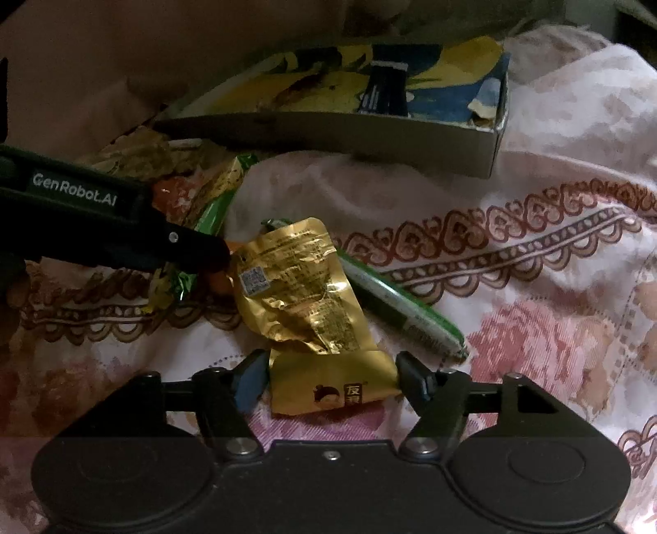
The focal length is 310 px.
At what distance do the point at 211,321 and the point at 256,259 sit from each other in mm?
55

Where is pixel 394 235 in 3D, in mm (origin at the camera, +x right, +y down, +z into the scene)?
(40, -31, 193)

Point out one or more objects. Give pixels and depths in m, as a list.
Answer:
- green tube snack (403, 311): 0.161 m
- floral bedspread (534, 255): 0.168 m
- crumpled gold foil pouch (304, 296): 0.133 m

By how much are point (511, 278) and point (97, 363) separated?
0.903 feet

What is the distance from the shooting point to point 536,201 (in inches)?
6.91

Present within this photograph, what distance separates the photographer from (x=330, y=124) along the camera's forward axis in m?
0.187

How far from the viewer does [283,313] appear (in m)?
0.132

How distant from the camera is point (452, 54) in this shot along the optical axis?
276mm

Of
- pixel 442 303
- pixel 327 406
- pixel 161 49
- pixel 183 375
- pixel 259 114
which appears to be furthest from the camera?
pixel 161 49

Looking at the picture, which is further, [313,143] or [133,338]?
[313,143]

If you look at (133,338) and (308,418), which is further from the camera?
(133,338)

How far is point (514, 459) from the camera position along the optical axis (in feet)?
0.154

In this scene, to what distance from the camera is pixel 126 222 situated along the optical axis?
8.7 cm

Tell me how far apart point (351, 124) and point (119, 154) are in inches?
9.76

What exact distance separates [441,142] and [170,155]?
20.9 centimetres

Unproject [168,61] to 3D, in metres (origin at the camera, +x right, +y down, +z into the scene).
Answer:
(-0.258, -0.352, 0.339)

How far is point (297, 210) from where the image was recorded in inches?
7.80

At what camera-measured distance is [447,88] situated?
24.9 cm
